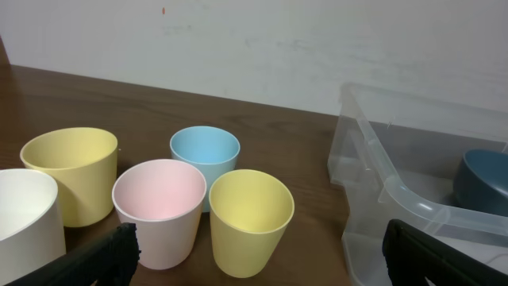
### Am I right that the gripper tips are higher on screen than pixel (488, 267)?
Yes

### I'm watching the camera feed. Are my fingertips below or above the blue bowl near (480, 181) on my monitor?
Below

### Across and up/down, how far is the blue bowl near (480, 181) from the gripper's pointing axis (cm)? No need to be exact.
Right 29 centimeters, then down 12 centimeters

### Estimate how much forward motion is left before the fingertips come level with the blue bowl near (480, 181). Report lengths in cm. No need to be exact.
21 centimeters

